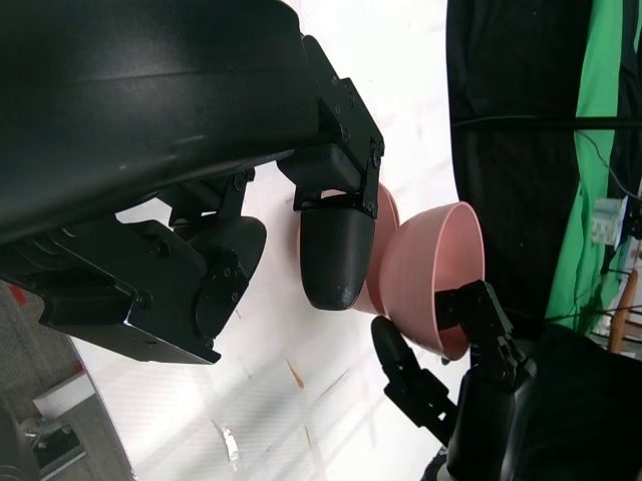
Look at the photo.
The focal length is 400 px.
Guess how far the pink bowls seen at 425,276 is from the lens.
(1) 68 millimeters (2) 272 millimeters (3) 34 millimeters (4) 135 millimeters
2
How far into the scene is point 339,427, counting from the camera?
(1) 487 millimeters (2) 259 millimeters
1
Which has the larger distance to the camera, point 258,185 or point 596,298?
(1) point 258,185 (2) point 596,298
2
depth of point 279,272
(1) 372 millimeters (2) 100 millimeters (3) 193 millimeters
1
Which is closest to the camera between point 526,404 and point 562,337?
(1) point 562,337 (2) point 526,404
2
How far into the scene is point 376,407, counting from the camera?
(1) 545 millimeters (2) 894 millimeters
1
